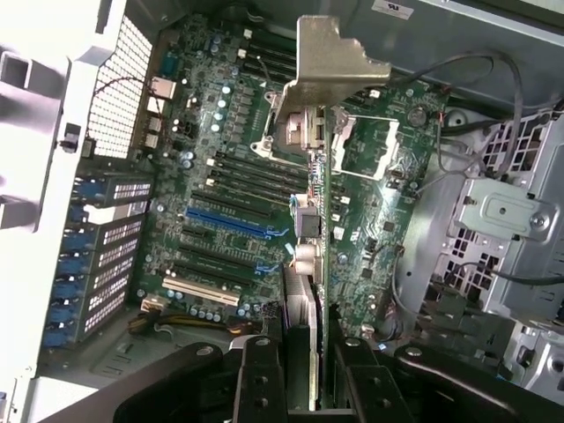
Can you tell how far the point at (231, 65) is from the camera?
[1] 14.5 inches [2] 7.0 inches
1
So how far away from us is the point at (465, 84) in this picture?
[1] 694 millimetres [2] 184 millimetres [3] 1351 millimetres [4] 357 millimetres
4
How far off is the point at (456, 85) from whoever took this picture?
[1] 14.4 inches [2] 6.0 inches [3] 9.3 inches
1
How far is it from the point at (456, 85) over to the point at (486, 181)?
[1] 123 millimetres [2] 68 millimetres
1
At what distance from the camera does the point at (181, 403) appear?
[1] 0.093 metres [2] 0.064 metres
1
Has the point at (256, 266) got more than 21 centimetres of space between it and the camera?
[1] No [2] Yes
2
